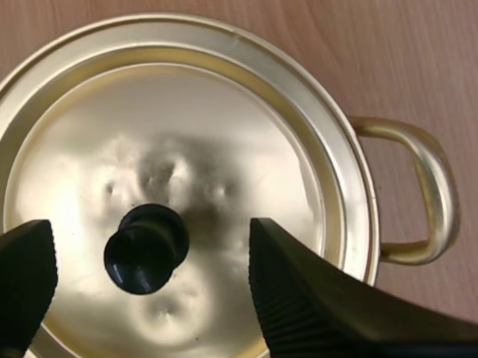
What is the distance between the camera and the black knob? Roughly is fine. about 125 millimeters
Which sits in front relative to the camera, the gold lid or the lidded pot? the lidded pot
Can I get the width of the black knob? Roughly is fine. about 24 millimeters
